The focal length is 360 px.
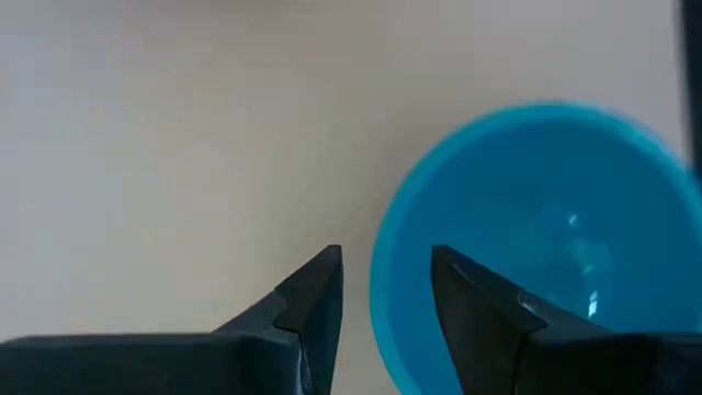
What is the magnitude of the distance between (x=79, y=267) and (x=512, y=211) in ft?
0.707

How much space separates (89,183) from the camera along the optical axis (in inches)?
6.65

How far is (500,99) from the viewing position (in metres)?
0.194

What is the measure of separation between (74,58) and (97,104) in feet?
0.084

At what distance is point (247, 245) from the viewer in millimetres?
176

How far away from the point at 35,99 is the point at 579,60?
0.937 feet

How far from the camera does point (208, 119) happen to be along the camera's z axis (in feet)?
0.569

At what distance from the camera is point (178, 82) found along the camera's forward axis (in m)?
0.173

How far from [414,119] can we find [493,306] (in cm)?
13.5

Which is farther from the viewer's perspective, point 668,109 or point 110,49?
point 668,109

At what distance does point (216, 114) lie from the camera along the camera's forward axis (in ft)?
0.570

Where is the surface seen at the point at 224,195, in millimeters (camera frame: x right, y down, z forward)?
(-64, -3, 175)

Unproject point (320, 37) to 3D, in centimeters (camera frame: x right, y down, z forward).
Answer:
(-1.7, -8.4, 18.2)

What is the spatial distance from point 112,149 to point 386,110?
13.6 cm

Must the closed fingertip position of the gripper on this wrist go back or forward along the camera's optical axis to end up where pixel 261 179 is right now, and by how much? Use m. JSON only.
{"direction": "forward", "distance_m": 0.067}

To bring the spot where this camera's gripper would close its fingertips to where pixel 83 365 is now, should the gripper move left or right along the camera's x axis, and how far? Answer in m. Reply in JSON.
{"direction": "left", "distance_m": 0.037}

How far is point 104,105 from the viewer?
170 millimetres

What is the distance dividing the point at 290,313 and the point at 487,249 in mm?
144

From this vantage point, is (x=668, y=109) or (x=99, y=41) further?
(x=668, y=109)

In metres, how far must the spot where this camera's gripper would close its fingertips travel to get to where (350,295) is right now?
0.077

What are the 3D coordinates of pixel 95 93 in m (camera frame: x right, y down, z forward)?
(-0.125, -0.052, 0.170)

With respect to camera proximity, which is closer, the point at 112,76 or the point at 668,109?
the point at 112,76

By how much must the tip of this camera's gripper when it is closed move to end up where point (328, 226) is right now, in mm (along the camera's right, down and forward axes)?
(-23, -6, 70)

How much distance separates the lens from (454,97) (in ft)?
0.626

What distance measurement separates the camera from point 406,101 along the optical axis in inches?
7.36
